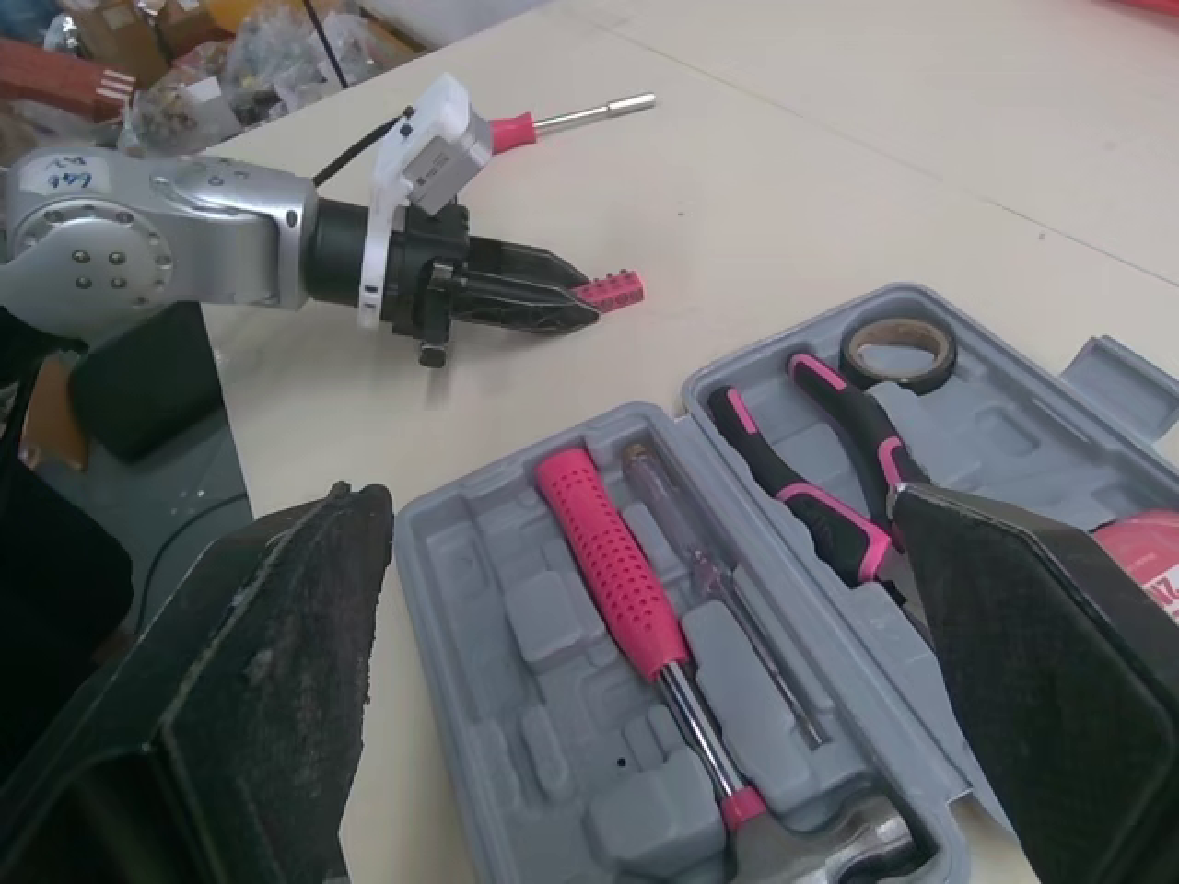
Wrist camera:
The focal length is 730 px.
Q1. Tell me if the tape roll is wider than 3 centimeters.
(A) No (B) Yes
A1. (B) Yes

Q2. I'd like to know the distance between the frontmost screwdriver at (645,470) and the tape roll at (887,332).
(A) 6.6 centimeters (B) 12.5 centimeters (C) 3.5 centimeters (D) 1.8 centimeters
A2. (B) 12.5 centimeters

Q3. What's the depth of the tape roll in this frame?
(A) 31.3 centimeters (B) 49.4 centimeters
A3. (A) 31.3 centimeters

